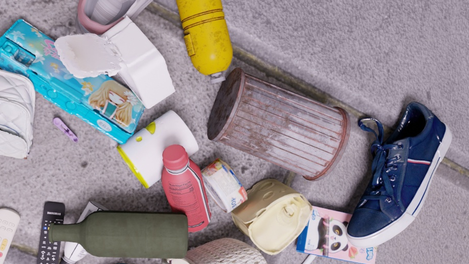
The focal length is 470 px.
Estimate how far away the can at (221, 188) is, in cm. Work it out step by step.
Opposite edges: (208, 164), (238, 206)
Real size ≈ 8.5 cm
Size in the image = √((238 − 208)² + (206 − 164)²) = 52 px
Distance from the camera = focal length × real size ÷ size in the image = 470 × 8.5 ÷ 52 = 76.8 cm
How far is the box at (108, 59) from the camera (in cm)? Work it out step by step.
Opposite edges: (54, 42), (174, 91)
Real size ≈ 18.5 cm
Size in the image = √((174 − 54)² + (91 − 42)²) = 130 px
Distance from the camera = focal length × real size ÷ size in the image = 470 × 18.5 ÷ 130 = 66.9 cm
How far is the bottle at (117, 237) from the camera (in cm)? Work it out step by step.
Opposite edges: (48, 232), (187, 235)
Real size ≈ 21.2 cm
Size in the image = √((187 − 48)² + (235 − 232)²) = 139 px
Distance from the camera = focal length × real size ÷ size in the image = 470 × 21.2 ÷ 139 = 71.7 cm
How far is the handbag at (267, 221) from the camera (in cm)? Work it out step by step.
Opposite edges: (302, 194), (253, 243)
Real size ≈ 11.7 cm
Size in the image = √((302 − 253)² + (243 − 194)²) = 69 px
Distance from the camera = focal length × real size ÷ size in the image = 470 × 11.7 ÷ 69 = 79.7 cm
